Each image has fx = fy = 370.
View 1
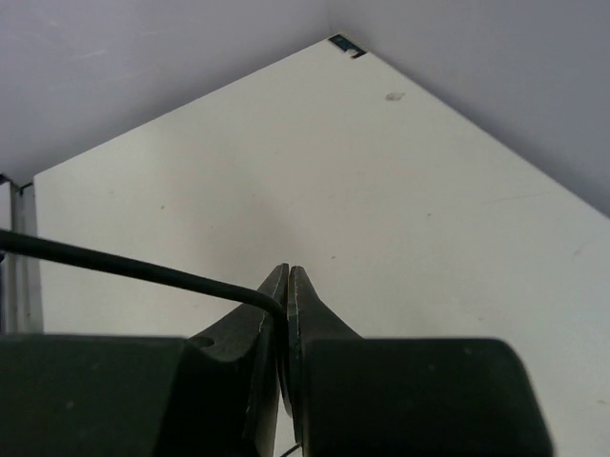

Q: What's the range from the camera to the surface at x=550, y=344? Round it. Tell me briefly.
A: Its depth is about 15 inches.
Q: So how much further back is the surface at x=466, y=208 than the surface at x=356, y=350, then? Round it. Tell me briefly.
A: 18 inches behind.
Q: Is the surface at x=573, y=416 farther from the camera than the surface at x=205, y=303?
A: no
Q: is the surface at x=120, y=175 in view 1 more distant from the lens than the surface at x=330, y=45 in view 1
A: no
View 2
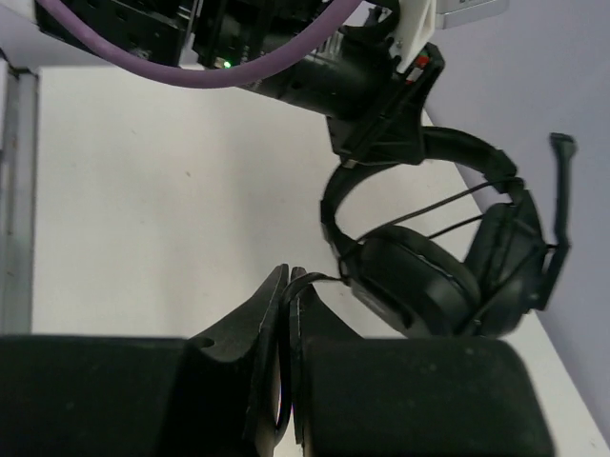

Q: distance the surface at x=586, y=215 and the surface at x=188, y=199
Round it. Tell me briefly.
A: I get 22 inches.
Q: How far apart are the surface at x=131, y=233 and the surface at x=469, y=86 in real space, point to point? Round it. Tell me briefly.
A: Around 24 inches.
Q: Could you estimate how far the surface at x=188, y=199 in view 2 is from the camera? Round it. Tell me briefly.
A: About 22 inches from the camera.
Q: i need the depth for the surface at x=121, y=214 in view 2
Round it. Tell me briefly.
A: Maybe 21 inches.
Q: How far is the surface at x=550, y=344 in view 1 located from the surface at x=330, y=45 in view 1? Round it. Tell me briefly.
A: About 27 inches.
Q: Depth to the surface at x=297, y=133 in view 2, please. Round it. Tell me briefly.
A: 26 inches, roughly.
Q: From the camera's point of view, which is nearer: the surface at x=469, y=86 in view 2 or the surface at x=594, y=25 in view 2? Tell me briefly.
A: The surface at x=594, y=25 in view 2 is closest.
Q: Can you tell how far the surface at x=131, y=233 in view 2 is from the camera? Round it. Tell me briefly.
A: 20 inches from the camera.
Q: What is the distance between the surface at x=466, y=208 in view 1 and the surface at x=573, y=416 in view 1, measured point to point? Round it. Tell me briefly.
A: Just about 10 inches.
